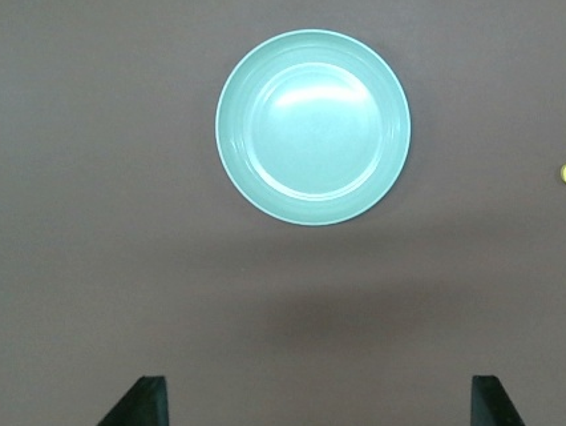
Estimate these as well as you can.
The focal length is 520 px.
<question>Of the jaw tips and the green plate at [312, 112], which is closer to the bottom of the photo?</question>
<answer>The jaw tips</answer>
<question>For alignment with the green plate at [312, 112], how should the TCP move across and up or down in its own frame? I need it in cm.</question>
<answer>3.3 cm left, 11.2 cm up</answer>
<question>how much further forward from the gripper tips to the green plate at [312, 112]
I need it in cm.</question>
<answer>About 38.6 cm</answer>
